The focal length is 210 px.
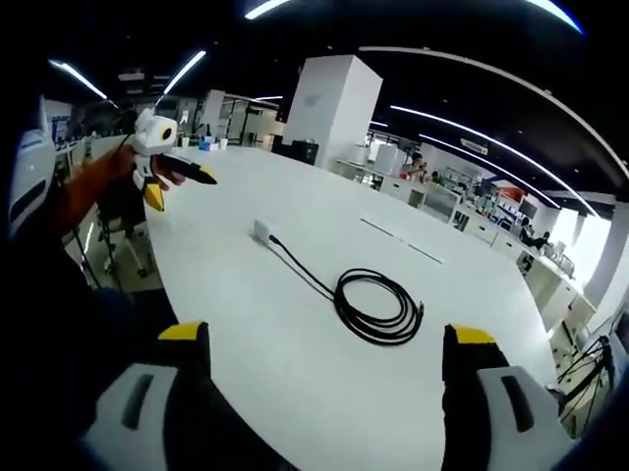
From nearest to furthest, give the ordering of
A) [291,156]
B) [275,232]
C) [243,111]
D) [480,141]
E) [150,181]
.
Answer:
1. [150,181]
2. [275,232]
3. [291,156]
4. [480,141]
5. [243,111]

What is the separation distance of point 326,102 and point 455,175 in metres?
4.678

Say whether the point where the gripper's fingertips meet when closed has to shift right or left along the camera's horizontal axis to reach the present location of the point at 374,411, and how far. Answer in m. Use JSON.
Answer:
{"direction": "right", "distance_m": 0.041}

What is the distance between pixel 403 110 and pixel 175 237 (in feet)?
18.264

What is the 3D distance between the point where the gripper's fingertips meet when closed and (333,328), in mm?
142

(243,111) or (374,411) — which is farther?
(243,111)

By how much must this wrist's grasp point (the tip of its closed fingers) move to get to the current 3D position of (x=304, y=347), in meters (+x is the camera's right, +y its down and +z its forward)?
(-0.034, 0.073, 0.088)

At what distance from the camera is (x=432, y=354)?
0.235 meters

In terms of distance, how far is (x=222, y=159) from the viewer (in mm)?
1062

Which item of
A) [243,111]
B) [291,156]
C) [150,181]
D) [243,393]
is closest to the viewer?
[243,393]

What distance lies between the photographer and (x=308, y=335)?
9.23 inches

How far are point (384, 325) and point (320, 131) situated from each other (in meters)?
3.100

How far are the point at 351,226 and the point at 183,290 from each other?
46.7 cm

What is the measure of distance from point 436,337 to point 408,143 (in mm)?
6352

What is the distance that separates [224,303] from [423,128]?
6577mm

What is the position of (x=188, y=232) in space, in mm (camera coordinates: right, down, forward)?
(-271, -10, 353)

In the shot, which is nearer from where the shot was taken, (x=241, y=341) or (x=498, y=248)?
(x=241, y=341)

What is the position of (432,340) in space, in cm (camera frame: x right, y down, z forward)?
(16.8, 16.0, 26.2)

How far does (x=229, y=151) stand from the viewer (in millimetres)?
1416

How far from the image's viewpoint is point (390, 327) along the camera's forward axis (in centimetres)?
27.0

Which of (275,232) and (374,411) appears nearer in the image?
(374,411)

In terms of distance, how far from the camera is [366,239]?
1.752 ft

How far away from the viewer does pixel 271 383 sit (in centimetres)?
16.5

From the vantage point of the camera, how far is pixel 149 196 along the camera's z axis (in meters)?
0.216

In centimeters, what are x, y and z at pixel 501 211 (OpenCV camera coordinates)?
(499.4, -71.8, 425.3)

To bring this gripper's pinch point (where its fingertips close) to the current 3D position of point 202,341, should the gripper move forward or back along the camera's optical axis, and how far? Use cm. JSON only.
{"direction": "back", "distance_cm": 4.7}

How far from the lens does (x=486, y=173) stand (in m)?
4.725
